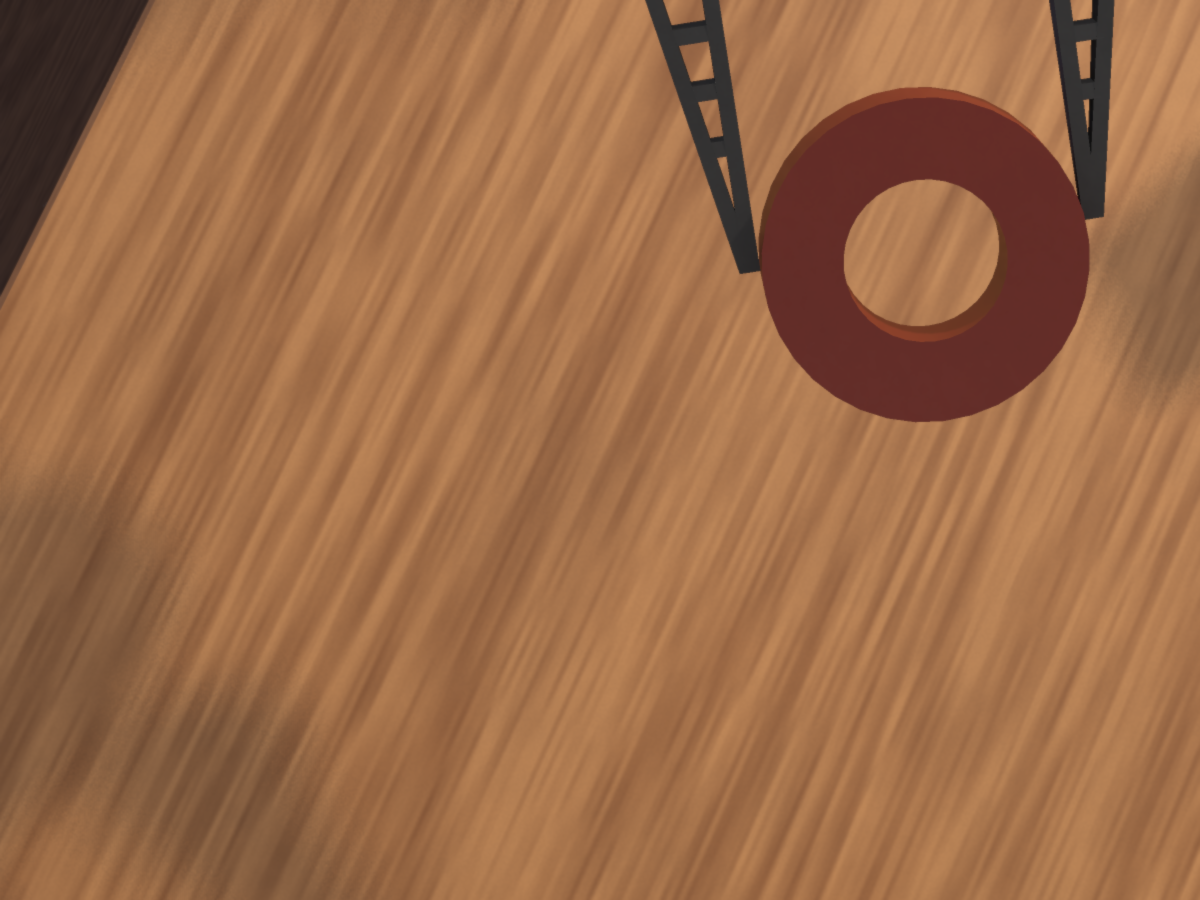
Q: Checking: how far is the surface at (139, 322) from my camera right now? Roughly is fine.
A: around 103 cm
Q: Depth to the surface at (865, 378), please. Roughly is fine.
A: around 84 cm
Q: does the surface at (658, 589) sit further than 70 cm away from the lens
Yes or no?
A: yes
